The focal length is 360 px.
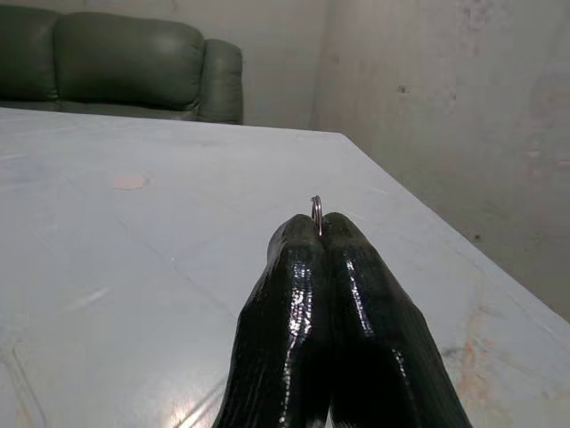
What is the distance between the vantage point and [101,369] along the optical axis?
203mm

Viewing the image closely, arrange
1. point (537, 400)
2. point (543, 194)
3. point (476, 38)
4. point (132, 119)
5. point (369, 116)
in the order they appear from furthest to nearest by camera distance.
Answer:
point (369, 116)
point (132, 119)
point (476, 38)
point (543, 194)
point (537, 400)

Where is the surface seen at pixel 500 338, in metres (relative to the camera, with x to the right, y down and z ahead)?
(0.162, 0.096, 0.264)

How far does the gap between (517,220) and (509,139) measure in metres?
0.120

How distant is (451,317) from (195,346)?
19.5 centimetres

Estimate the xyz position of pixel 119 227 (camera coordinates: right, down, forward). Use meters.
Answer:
(-0.154, 0.019, 0.349)

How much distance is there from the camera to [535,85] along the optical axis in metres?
0.490

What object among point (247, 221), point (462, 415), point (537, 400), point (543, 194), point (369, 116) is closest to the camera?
point (462, 415)

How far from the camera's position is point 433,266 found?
0.352 metres

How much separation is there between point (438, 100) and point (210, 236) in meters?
0.602

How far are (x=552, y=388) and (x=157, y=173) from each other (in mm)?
459

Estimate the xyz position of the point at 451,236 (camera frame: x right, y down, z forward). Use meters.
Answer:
(0.197, 0.033, 0.413)

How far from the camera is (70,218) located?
1.174ft

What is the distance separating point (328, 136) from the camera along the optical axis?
81.4 cm

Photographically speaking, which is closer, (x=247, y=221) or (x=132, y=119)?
(x=247, y=221)

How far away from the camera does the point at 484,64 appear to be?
1.955 ft

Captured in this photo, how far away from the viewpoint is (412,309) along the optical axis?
6.7cm

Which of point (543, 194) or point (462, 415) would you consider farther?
point (543, 194)

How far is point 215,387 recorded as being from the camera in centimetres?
20.1

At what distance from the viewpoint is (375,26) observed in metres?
1.066

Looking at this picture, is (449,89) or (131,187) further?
(449,89)

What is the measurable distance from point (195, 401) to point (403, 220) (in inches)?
12.91

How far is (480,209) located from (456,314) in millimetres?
360
